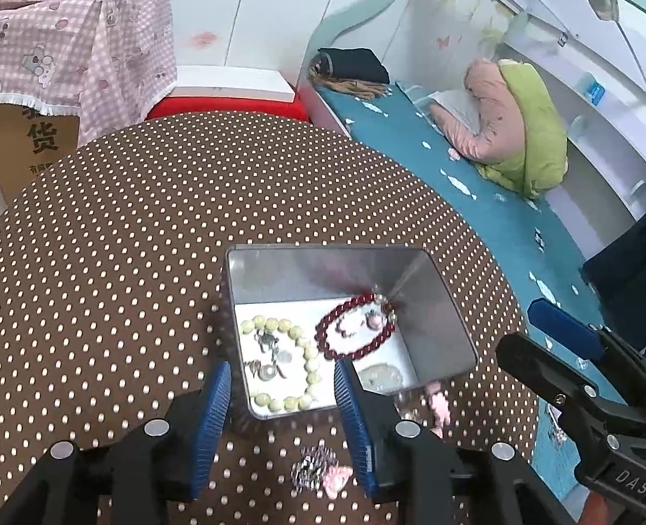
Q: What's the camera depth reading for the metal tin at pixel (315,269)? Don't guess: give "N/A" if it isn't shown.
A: It's about 22.0 cm away.
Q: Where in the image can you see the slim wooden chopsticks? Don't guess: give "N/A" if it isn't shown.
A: N/A
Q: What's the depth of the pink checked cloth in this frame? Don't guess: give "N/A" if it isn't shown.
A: The camera is 47.7 cm from the pink checked cloth.
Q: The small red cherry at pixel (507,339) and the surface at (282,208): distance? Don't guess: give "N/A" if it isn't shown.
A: N/A
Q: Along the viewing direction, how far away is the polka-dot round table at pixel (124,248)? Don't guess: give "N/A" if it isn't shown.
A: About 22.8 cm from the camera.
